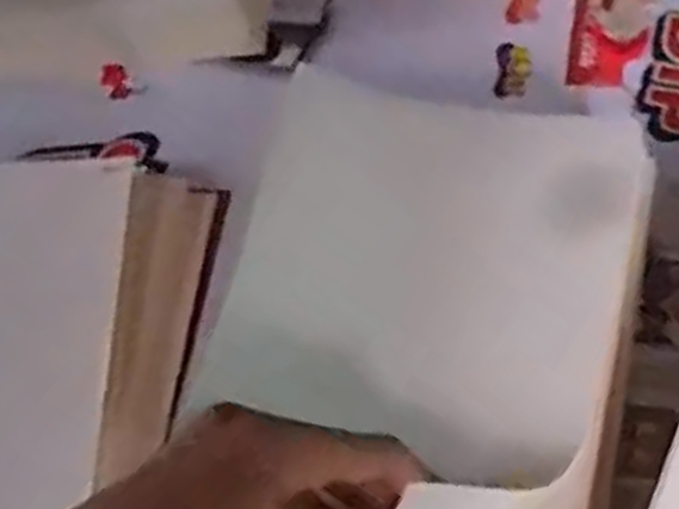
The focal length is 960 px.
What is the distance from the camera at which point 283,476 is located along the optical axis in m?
0.329

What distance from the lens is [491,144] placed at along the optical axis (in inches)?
17.07

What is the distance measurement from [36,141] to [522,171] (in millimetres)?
305

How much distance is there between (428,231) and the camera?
1.399 ft

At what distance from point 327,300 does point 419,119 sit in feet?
0.307

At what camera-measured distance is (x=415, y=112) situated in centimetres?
44.3

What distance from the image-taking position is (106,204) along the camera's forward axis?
584mm

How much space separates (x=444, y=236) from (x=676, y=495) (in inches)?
6.06

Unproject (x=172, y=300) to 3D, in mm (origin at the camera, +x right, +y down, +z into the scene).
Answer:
(-79, 26, 533)

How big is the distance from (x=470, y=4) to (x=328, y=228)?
0.205 metres

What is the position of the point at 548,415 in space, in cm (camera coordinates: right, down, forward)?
(8.4, 6.5, 37.5)

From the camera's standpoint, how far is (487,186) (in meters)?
0.429

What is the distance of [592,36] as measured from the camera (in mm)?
532

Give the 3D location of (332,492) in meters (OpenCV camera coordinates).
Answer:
(-0.001, 0.082, 0.334)

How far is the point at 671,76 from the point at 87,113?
327 mm

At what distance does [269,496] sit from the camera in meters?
0.325

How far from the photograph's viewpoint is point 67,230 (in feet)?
1.912
